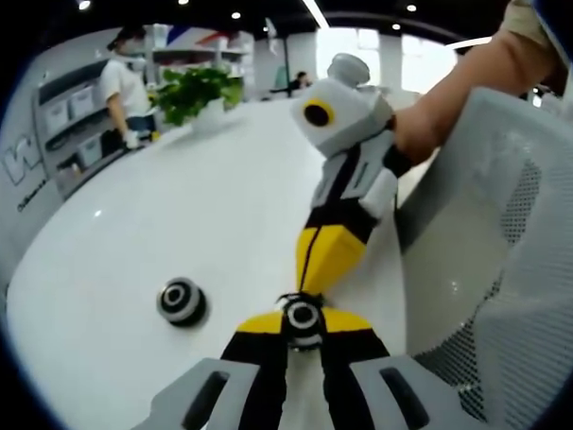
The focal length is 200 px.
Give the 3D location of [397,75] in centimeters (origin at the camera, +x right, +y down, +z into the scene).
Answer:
(254.0, -332.7, 334.9)

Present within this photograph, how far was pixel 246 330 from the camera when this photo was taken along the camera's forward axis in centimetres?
8.2

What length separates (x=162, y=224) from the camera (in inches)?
9.89

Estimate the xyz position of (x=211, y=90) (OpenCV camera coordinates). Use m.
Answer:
(-0.266, -0.433, 0.569)

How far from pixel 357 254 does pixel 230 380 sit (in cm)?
10.2

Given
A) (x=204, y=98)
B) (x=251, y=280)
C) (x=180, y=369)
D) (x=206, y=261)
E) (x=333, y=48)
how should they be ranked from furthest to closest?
1. (x=333, y=48)
2. (x=204, y=98)
3. (x=206, y=261)
4. (x=251, y=280)
5. (x=180, y=369)

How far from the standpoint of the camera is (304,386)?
0.095 metres

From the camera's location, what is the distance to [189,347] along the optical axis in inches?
4.70

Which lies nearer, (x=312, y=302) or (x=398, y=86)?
(x=312, y=302)

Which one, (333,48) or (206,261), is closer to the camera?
(206,261)

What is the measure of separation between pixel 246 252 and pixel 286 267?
0.148 ft

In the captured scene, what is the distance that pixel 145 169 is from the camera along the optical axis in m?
0.486

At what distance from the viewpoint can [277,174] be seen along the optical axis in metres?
0.327

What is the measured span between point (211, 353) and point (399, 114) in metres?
0.273

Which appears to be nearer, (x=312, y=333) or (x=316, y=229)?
(x=312, y=333)

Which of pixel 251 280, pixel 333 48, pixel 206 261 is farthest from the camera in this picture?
pixel 333 48

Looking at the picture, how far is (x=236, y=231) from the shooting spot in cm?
22.4

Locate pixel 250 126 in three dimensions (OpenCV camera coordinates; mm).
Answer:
(-137, -328, 687)

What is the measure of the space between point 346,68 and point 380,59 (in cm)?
516.3

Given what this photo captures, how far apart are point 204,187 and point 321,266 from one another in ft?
0.890

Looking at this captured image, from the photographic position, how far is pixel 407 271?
195 mm

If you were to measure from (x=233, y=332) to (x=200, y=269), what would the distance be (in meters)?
0.076

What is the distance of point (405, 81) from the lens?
338.1cm
